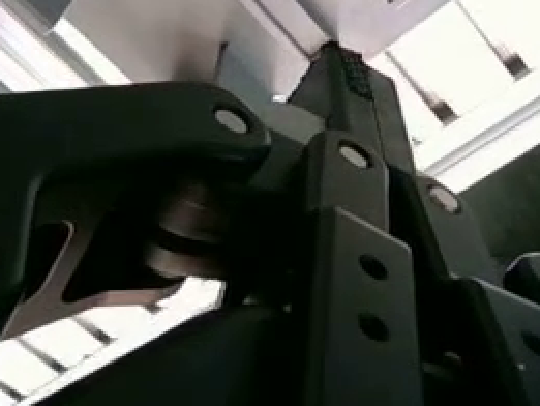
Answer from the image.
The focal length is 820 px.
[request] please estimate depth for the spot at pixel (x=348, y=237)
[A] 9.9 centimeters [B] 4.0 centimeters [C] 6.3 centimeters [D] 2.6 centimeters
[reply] A
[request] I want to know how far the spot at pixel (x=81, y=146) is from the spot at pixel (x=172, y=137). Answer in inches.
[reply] 0.5 inches
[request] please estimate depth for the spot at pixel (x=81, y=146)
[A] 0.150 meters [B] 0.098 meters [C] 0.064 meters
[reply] B
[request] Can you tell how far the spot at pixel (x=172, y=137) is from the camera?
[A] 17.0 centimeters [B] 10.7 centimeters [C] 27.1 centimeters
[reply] B
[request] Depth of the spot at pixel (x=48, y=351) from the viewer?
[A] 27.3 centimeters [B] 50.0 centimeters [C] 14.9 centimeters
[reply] B
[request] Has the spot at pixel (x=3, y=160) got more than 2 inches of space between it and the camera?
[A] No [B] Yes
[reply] B
